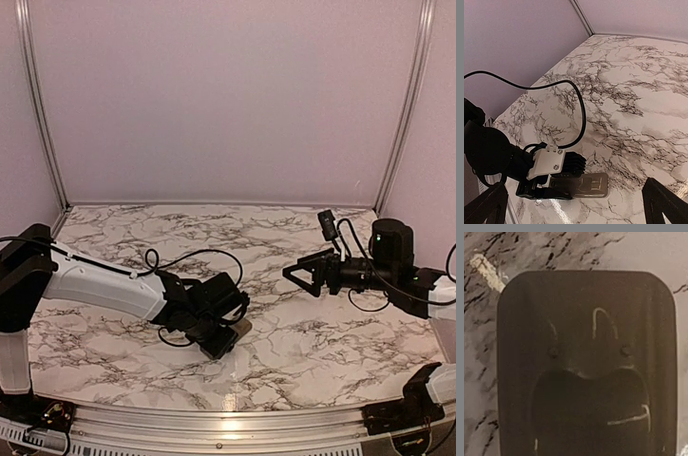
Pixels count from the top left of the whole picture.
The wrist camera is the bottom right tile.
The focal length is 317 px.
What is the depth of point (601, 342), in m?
0.077
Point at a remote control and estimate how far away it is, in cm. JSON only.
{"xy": [587, 419], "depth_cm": 7.6}
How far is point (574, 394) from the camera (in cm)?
7.6
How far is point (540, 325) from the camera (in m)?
0.077
